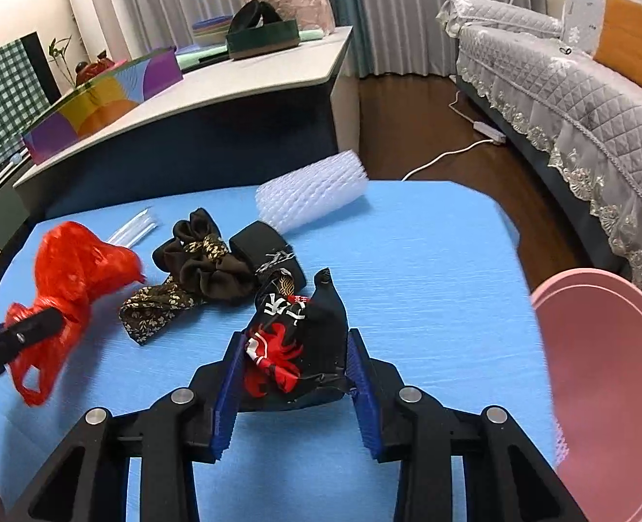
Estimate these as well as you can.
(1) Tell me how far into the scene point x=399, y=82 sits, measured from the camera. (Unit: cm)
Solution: Approximately 156.8 cm.
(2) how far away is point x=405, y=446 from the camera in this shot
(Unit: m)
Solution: Approximately 0.062 m.
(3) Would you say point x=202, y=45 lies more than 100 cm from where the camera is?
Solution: No.
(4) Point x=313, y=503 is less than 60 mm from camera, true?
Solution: No.
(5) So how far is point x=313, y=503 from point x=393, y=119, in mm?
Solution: Approximately 1289 mm.
